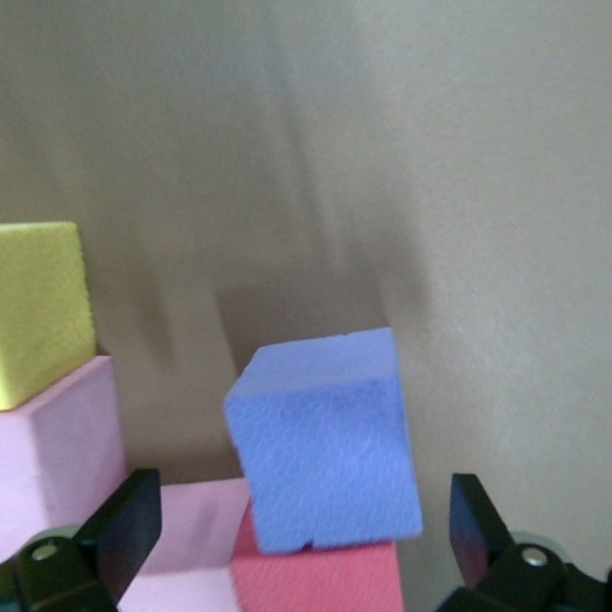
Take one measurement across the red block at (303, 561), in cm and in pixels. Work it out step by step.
Physical size ≈ 5.3 cm
Endpoints: (232, 561), (397, 561)
Size in pixels = 397 - 232 = 165 px
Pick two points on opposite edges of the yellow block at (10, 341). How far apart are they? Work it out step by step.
Physical size ≈ 6.3 cm
Endpoints: (6, 225), (13, 408)
Size in pixels = √((13 - 6)² + (408 - 225)²) = 183 px
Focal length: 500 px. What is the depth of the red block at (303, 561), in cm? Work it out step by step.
Depth = focal length · physical size / size in pixels = 500 · 5.3 / 165 = 16.1 cm
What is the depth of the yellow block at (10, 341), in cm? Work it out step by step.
Depth = focal length · physical size / size in pixels = 500 · 6.3 / 183 = 17.2 cm
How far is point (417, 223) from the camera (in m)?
0.202
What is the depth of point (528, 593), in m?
0.091
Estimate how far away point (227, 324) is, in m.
0.215
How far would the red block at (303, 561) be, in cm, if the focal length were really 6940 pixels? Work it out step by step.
Depth = focal length · physical size / size in pixels = 6940 · 5.3 / 165 = 222.9 cm
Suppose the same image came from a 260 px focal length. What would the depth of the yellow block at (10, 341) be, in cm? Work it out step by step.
Depth = focal length · physical size / size in pixels = 260 · 6.3 / 183 = 9.0 cm
